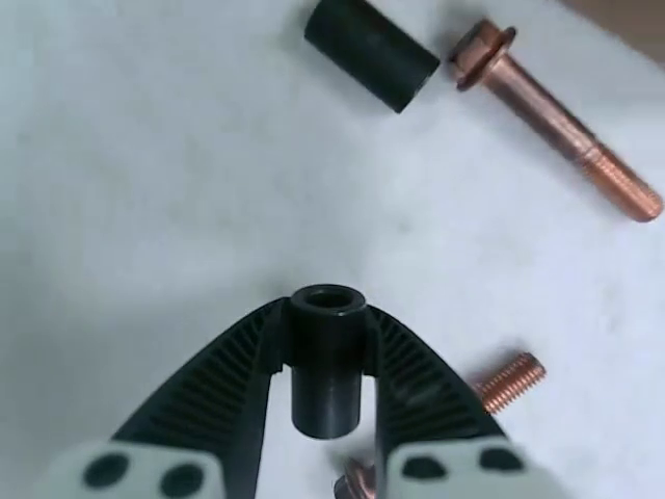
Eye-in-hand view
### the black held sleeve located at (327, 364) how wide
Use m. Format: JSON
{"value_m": 0.022}

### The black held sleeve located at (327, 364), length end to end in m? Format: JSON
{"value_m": 0.042}

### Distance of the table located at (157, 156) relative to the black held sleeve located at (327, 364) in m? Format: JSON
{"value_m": 0.081}

